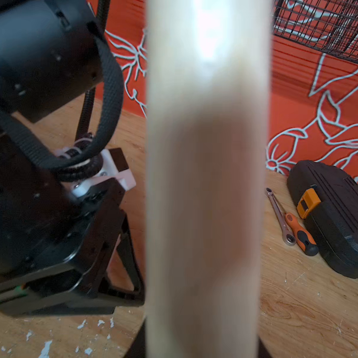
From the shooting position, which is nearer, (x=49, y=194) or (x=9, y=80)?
(x=9, y=80)

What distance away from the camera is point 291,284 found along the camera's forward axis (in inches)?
11.57

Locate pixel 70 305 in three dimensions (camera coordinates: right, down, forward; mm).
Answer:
(-66, 73, 132)

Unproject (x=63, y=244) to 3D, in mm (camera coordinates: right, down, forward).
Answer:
(-65, 35, 122)

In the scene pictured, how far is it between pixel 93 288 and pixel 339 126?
1.860ft

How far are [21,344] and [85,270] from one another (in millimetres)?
156

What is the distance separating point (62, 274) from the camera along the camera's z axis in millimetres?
127

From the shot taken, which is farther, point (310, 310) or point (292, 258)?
point (292, 258)

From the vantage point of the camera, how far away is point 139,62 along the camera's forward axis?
1.789 feet

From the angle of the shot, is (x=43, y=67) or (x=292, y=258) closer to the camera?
(x=43, y=67)

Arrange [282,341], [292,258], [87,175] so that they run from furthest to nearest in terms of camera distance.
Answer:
[292,258], [282,341], [87,175]

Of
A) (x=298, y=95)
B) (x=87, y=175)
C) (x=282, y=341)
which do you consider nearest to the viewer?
(x=87, y=175)

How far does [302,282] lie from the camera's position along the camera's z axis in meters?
0.299

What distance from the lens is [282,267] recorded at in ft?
1.028

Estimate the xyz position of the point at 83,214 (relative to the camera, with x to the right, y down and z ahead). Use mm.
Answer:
(-61, 21, 137)

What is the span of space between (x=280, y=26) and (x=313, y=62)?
10.2 centimetres

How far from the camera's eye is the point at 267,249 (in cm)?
33.3

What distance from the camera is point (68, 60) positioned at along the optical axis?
110mm

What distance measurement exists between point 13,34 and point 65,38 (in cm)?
2.1

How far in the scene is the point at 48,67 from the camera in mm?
108

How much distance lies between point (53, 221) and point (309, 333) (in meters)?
0.316

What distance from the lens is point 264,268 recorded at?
0.995 ft

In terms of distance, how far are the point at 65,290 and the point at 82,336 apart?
0.131 m
